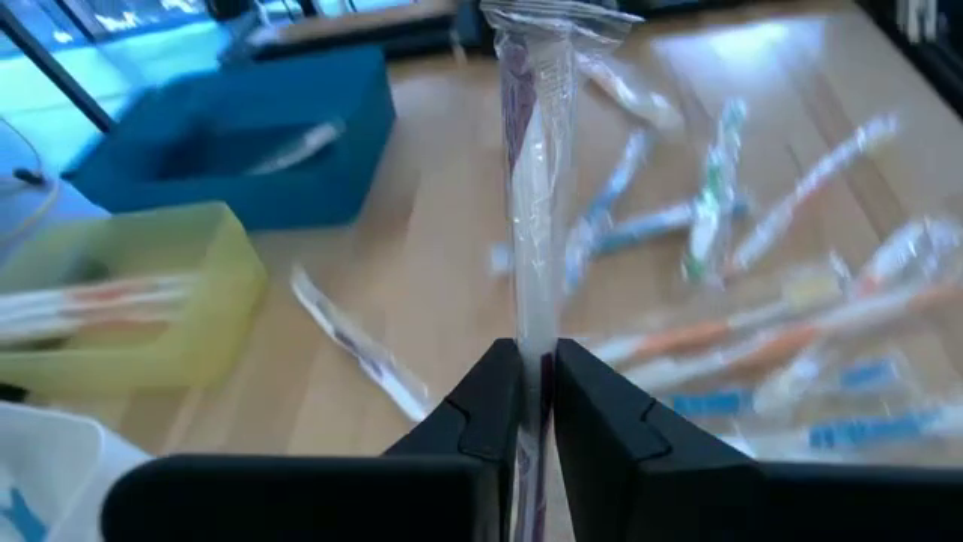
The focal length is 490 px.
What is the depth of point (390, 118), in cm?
49.5
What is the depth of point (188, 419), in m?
0.331
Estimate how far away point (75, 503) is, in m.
0.225
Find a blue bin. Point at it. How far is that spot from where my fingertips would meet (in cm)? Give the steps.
Where the fingertips would meet: pixel (530, 361), depth: about 11.0 cm
Blue bin: pixel (205, 125), depth: about 56.4 cm
Forward = object depth - fingertip depth = 56.4 - 11.0 = 45.4 cm
Right of the fingertips: about -33.7 cm
Down from the fingertips: about -19.4 cm
Straight-line distance = sqrt(forward^2 + right^2 + down^2) = sqrt(45.4^2 + (-33.7)^2 + (-19.4)^2) = 59.8 cm
